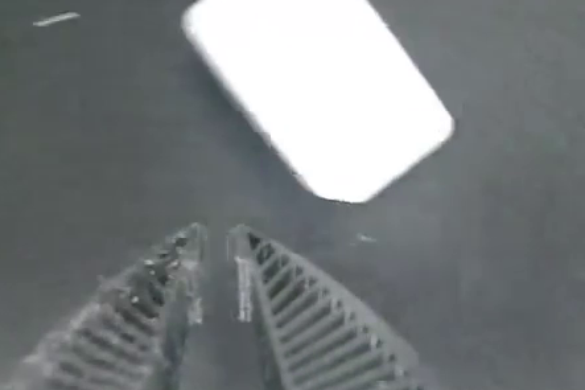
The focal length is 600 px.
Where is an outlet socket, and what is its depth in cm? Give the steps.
Position in the image: (317, 69)
Endpoints: (242, 110), (374, 9)
Span in the image = sqrt((374 - 242)^2 + (110 - 9)^2) = 166 px
Real span: about 3.9 cm
Distance = focal length * real span / span in the image = 600 * 3.9 / 166 = 14.1 cm
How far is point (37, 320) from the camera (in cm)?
14.7
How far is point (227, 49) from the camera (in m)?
0.13
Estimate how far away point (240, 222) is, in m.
0.15
